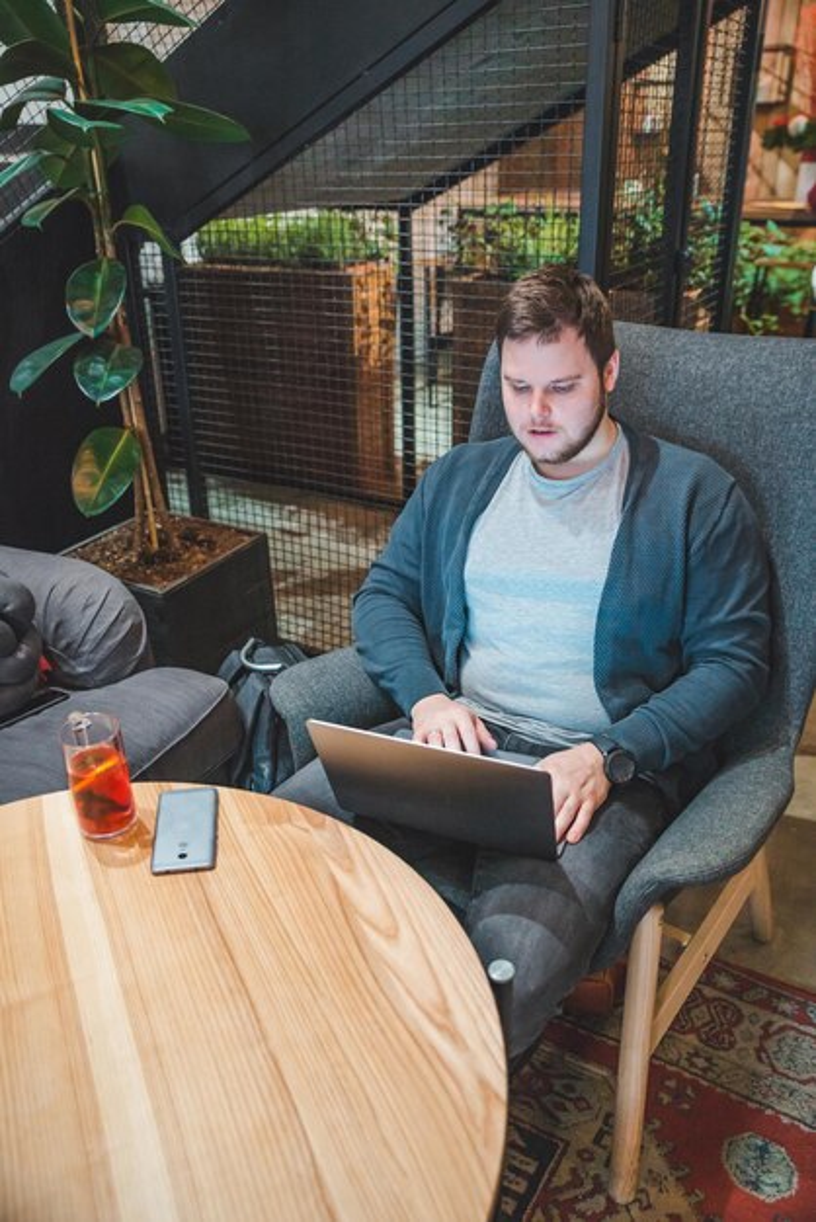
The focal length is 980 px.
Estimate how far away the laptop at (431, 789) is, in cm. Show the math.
Endpoints: (323, 769), (554, 814)
Real size ≈ 29.0 cm
Apparent size = sqrt((554 - 323)^2 + (814 - 769)^2) = 235 px
Distance = focal length * real size / apparent size = 980 * 29.0 / 235 = 120.9 cm
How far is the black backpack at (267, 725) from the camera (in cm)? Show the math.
Endpoints: (264, 642), (249, 790)
Real size ≈ 30.2 cm
Apparent size = sqrt((264 - 249)^2 + (790 - 642)^2) = 149 px
Distance = focal length * real size / apparent size = 980 * 30.2 / 149 = 198.6 cm
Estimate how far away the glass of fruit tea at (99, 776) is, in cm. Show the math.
Endpoints: (86, 712), (109, 839)
Real size ≈ 15.5 cm
Apparent size = sqrt((109 - 86)^2 + (839 - 712)^2) = 129 px
Distance = focal length * real size / apparent size = 980 * 15.5 / 129 = 117.8 cm
